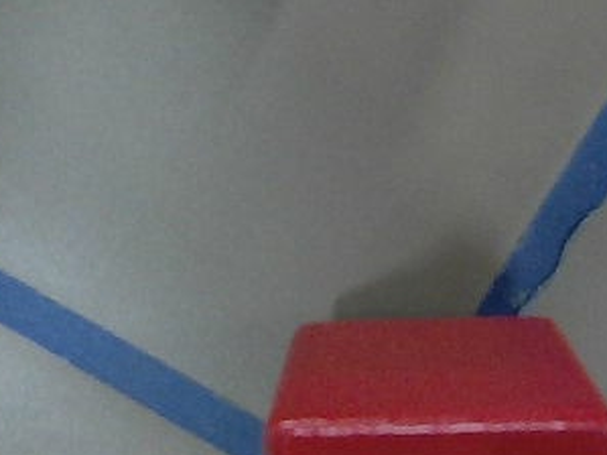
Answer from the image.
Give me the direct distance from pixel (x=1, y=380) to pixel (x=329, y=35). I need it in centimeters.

9.6 cm

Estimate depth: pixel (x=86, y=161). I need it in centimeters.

18.7 cm

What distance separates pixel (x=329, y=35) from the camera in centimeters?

17.7 cm

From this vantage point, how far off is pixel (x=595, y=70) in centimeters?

17.3 cm

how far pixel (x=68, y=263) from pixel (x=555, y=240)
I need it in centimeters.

9.6 cm

